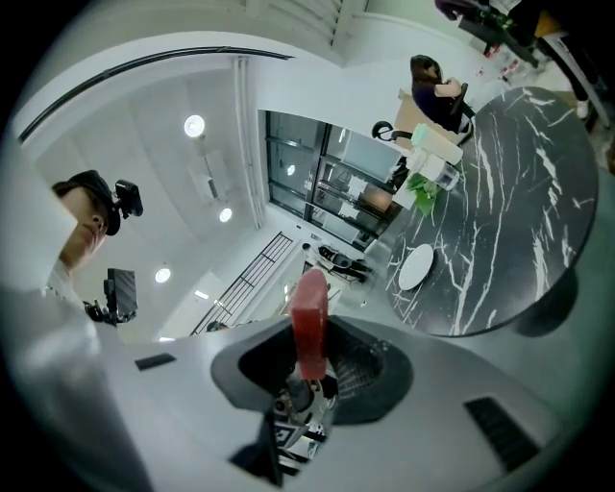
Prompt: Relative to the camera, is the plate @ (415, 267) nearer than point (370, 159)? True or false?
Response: True.

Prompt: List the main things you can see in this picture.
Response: In view are a dark table with white veins, a white round disc, a green leafy item, people, ceiling lights, a railing, windows and a red object at the gripper.

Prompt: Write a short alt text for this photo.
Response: A tilted fisheye view from a gripper shows a bright white room with a round black marble-patterned table and people nearby.

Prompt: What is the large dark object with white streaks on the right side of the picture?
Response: It is a round table with a black marble-patterned top.

